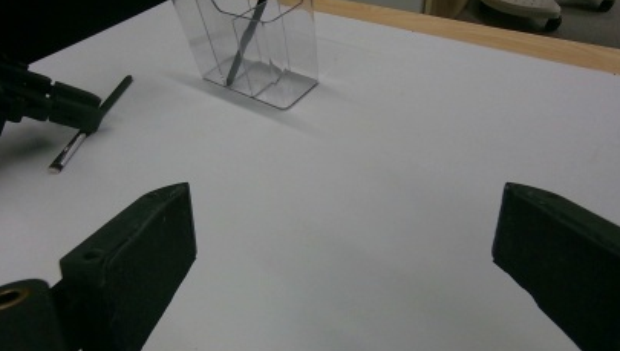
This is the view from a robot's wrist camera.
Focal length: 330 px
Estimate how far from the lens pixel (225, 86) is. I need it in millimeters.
approx. 352 millimeters
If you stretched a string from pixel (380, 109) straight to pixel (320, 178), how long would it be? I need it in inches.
approx. 3.9 inches
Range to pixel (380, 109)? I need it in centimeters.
approx. 30.8 centimeters
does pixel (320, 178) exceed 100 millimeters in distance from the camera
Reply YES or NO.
YES
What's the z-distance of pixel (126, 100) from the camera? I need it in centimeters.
approx. 36.1 centimeters
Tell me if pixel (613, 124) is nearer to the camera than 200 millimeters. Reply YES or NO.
NO
